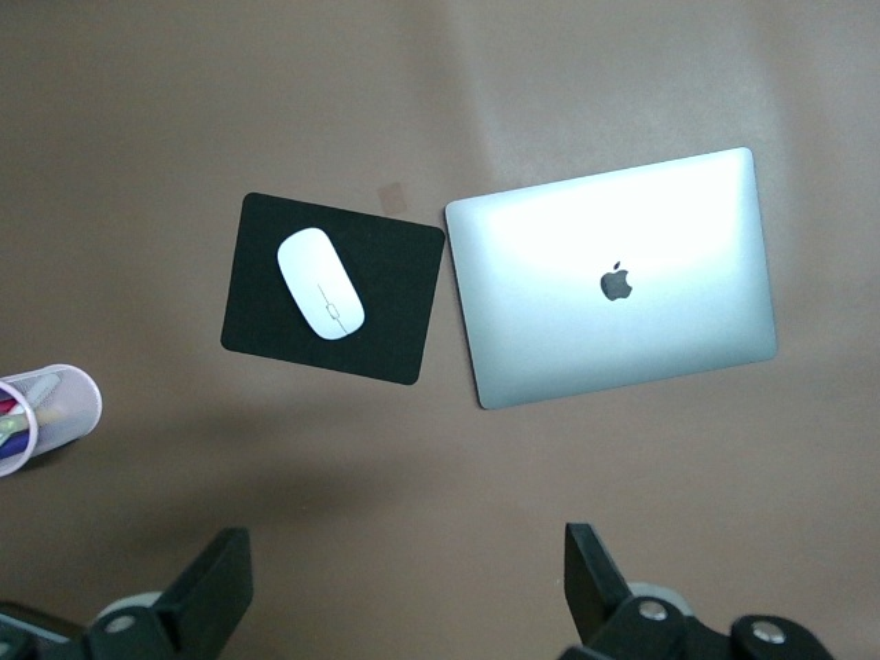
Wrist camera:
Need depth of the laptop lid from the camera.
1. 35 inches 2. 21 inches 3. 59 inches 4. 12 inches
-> 2
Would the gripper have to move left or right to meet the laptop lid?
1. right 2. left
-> 1
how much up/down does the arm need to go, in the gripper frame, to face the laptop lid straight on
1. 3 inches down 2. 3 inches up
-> 2
